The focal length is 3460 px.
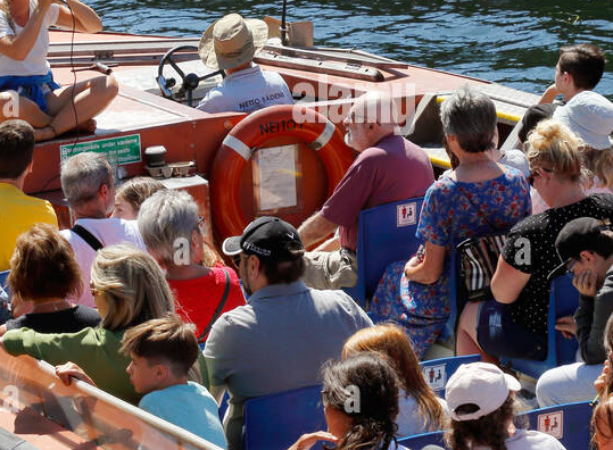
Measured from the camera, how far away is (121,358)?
9830 millimetres

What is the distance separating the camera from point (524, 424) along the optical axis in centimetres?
933

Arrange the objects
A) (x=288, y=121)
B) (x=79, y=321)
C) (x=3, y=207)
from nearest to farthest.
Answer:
1. (x=79, y=321)
2. (x=3, y=207)
3. (x=288, y=121)

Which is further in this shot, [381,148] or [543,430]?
[381,148]

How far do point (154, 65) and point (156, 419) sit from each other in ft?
26.9

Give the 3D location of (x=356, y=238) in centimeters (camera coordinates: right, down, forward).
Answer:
(19, 5, 1302)

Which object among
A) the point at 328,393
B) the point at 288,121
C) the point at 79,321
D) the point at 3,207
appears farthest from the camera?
the point at 288,121

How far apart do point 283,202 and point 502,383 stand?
7046mm

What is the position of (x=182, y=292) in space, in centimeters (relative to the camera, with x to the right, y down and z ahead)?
(-39, 22, 1104)

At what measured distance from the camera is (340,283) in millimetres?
13045

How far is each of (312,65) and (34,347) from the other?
7.16 m

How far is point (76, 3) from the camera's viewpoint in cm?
1562

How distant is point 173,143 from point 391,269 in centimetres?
256

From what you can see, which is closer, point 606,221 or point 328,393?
point 328,393

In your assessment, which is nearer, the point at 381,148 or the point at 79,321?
the point at 79,321

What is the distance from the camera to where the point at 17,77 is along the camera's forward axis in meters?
14.6

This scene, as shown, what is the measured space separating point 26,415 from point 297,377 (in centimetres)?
89

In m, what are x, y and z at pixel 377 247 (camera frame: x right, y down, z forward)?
(0.26, 0.08, 12.84)

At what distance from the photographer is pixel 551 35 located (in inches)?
1164

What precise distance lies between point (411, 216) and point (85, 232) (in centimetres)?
170

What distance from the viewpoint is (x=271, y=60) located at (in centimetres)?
1735

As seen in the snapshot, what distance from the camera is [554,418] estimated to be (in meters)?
9.71

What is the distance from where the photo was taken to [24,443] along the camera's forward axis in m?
9.98
